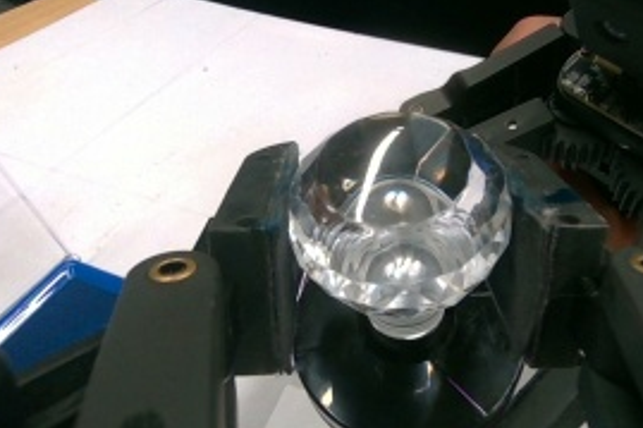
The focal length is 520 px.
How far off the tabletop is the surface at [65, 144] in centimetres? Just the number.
0.0
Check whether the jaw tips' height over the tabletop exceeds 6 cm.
yes
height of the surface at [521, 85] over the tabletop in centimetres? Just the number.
13.1
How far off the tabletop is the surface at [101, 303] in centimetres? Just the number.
1.5
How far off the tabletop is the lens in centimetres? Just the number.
20.7
